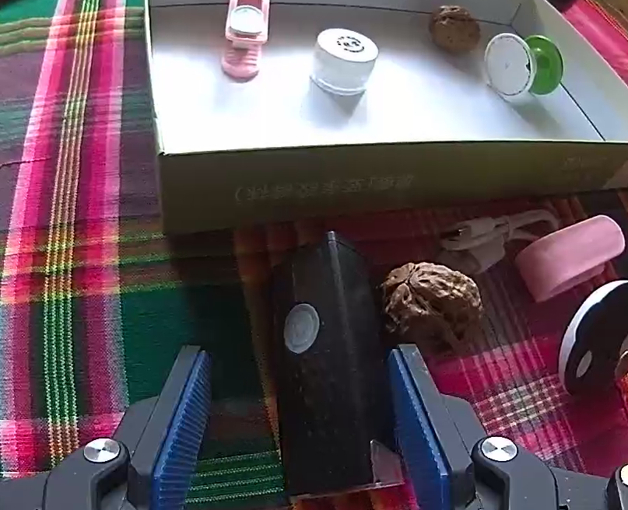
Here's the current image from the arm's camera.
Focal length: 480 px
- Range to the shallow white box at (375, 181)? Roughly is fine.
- 15 cm.
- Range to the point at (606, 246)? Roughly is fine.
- 16 cm.
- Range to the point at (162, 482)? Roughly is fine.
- 7 cm.
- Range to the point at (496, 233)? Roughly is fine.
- 16 cm.
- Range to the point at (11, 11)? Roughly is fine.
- 20 cm.
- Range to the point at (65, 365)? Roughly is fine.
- 12 cm.
